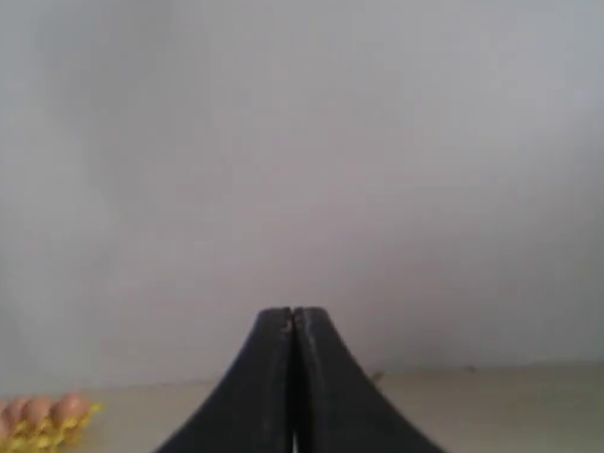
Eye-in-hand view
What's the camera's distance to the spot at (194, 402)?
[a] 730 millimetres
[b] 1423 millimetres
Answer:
a
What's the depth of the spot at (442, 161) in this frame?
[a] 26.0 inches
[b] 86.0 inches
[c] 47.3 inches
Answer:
a
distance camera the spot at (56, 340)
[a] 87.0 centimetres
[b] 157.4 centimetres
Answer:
a
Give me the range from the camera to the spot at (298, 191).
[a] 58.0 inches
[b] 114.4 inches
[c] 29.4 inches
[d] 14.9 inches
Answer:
c
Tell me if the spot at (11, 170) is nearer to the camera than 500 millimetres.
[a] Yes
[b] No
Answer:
b
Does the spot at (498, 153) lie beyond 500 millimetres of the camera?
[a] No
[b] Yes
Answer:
b
